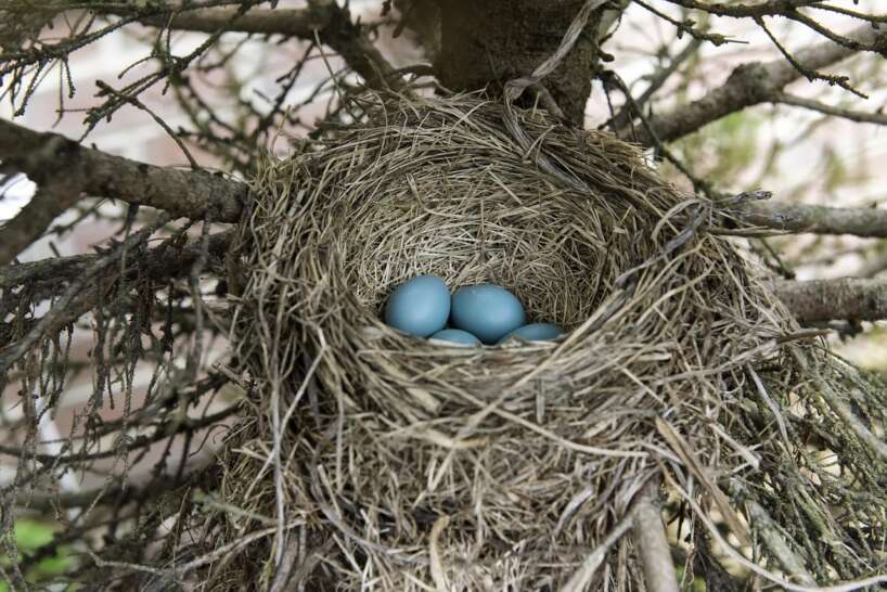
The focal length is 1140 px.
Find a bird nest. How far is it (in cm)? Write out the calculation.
Pixel: (535, 410)
Edge pixels: (242, 307), (882, 464)
Apparent size = sqrt((882 - 242)^2 + (464 - 307)^2) = 659 px
True size: about 20.5 cm
Depth = focal length * true size / apparent size = 1140 * 20.5 / 659 = 35.5 cm
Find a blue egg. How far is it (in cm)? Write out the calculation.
Pixel: (487, 311)
Edge pixels: (451, 306), (526, 318)
Apparent size = sqrt((526 - 451)^2 + (318 - 306)^2) = 76 px
True size: about 2.9 cm
Depth = focal length * true size / apparent size = 1140 * 2.9 / 76 = 43.5 cm
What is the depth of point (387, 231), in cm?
43.8
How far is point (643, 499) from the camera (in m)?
0.33
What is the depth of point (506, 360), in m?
0.35
